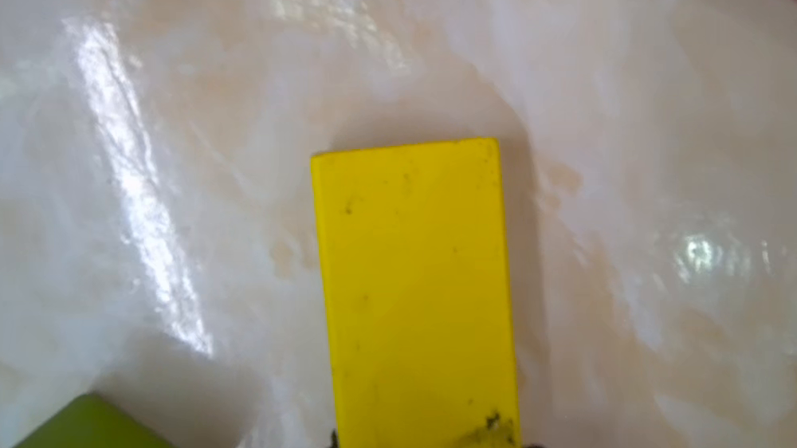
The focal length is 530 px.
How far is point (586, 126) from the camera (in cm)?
10.2
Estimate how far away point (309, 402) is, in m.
0.10
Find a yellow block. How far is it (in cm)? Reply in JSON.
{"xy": [410, 203], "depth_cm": 8.3}
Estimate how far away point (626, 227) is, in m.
0.10
